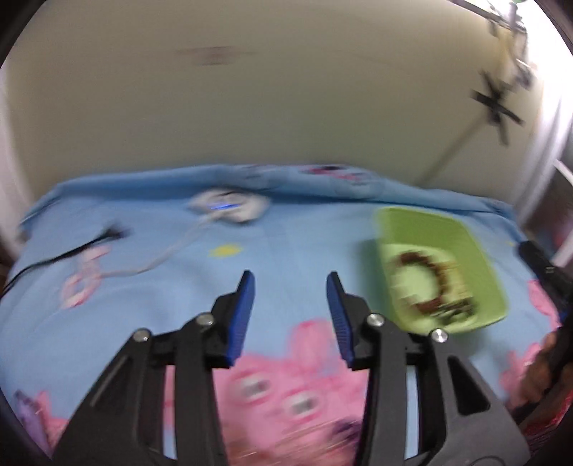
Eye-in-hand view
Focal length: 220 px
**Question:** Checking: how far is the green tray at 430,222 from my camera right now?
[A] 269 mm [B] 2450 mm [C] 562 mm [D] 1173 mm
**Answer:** A

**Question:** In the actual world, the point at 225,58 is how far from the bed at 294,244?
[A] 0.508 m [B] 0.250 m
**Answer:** B

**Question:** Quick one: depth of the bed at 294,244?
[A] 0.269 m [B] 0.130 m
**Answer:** A

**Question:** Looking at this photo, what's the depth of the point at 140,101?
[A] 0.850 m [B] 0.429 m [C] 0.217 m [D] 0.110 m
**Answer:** C

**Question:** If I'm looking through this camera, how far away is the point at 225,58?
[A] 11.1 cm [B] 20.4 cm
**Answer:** B

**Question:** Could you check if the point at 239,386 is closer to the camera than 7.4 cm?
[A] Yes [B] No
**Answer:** B

